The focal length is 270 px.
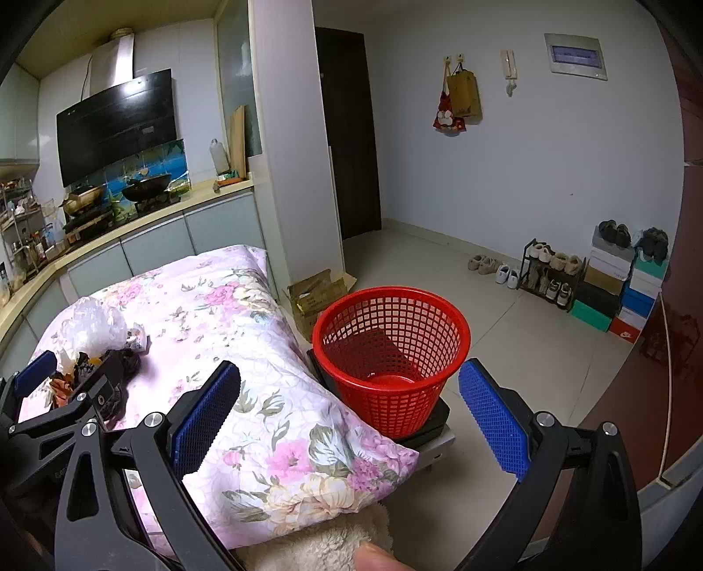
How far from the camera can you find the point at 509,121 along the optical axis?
127.1 cm

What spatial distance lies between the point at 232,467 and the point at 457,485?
2.599 feet

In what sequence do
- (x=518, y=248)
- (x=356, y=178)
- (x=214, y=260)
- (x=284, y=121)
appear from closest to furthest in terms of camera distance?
(x=214, y=260) → (x=284, y=121) → (x=518, y=248) → (x=356, y=178)

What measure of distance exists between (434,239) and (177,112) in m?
2.245

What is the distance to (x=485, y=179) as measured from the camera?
1.639m

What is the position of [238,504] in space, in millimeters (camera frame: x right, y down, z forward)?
(-86, 168, 146)

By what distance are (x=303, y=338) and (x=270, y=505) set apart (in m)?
1.214

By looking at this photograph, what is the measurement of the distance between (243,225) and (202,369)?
46.66 inches

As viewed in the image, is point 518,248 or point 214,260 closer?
point 214,260

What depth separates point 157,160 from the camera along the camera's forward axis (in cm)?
128.2

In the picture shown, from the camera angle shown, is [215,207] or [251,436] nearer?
[251,436]

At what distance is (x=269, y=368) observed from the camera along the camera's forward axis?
0.276 meters

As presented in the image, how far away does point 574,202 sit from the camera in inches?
45.34

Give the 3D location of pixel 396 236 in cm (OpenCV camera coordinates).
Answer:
(43.1, -48.4, 244.8)

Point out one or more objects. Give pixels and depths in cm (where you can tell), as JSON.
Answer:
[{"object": "empty red mesh basket", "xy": [391, 347]}, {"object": "pillar", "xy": [284, 154], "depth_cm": 104.3}, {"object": "cardboard box", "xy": [316, 298], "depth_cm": 125.3}]

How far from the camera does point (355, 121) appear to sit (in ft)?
6.793

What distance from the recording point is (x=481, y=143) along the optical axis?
1.518m

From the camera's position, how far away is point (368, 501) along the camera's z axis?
16.5cm
